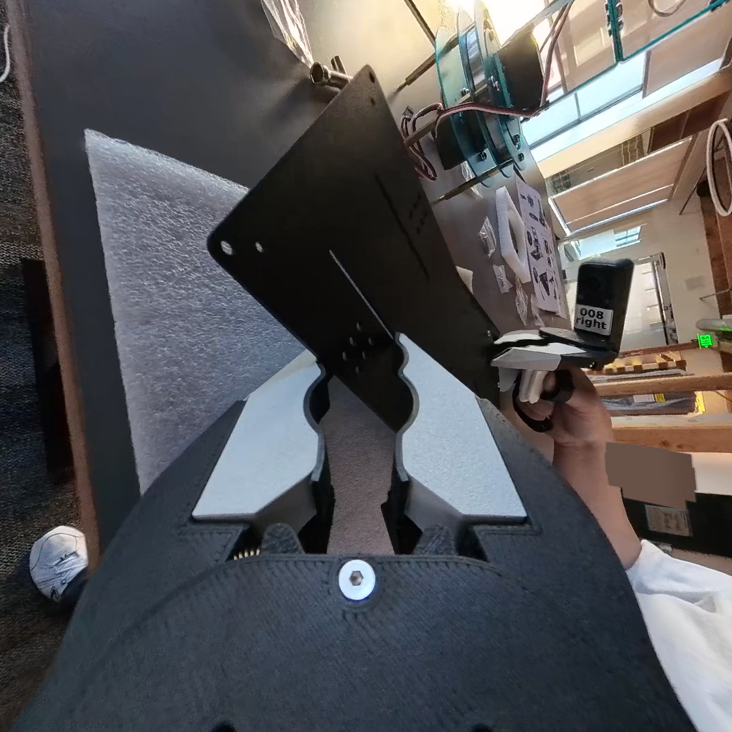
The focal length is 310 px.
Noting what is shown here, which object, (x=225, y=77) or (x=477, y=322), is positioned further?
(x=477, y=322)

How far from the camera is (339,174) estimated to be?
0.127 metres

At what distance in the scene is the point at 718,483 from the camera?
3.908 meters

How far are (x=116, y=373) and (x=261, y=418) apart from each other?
0.154 ft

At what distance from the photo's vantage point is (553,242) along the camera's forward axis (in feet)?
3.089

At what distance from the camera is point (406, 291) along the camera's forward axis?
0.166 m

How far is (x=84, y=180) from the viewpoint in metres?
0.094

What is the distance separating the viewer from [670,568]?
305 mm

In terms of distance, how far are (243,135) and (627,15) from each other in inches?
225.12

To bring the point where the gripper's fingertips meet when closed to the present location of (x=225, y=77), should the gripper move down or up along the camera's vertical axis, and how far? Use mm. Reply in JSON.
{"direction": "up", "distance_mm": 115}

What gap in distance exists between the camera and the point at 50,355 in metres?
0.819

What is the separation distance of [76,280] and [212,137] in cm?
8.4

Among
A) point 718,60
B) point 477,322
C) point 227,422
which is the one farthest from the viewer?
point 718,60

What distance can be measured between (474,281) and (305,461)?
335 mm

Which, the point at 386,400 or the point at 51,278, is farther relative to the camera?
the point at 386,400

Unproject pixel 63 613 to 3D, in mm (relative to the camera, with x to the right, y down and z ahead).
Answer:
(-761, 622, 772)

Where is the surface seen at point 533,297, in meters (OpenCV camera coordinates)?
(0.328, -0.134, 0.601)

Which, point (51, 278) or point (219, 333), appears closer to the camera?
point (51, 278)

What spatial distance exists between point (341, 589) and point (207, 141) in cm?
16.3

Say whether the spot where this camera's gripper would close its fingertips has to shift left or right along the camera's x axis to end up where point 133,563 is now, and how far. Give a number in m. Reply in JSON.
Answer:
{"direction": "left", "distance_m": 0.042}

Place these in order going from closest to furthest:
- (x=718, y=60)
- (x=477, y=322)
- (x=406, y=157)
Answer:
1. (x=406, y=157)
2. (x=477, y=322)
3. (x=718, y=60)

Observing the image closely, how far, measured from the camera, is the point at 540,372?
0.292 meters

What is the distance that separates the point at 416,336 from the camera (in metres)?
0.175

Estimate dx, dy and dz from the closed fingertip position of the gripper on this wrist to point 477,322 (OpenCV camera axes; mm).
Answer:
(95, -22, 107)

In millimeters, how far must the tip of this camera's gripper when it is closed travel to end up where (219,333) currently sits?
66

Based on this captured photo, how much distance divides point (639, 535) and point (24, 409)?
5772mm

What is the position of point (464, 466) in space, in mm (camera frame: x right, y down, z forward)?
(24, 24, 73)
